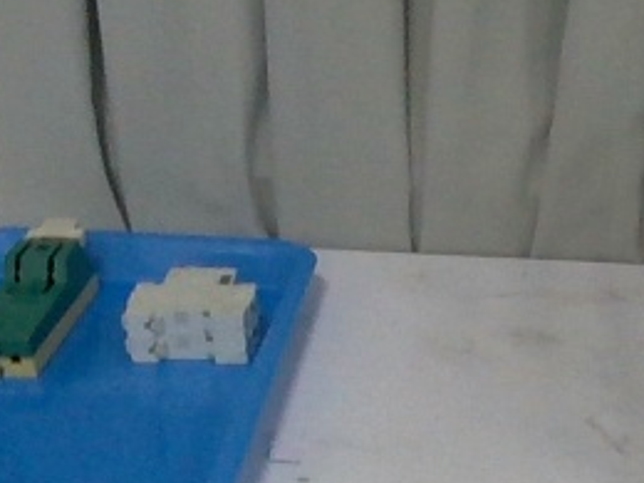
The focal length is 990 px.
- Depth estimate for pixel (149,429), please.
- Somewhere near 56.8 centimeters.
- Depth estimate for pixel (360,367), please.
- Somewhere near 62.1 centimeters.
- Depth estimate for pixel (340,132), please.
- Somewhere near 71.4 centimeters.
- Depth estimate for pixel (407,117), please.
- Somewhere near 70.9 centimeters.
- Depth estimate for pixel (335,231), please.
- Somewhere near 75.5 centimeters.
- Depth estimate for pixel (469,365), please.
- Somewhere near 62.0 centimeters.
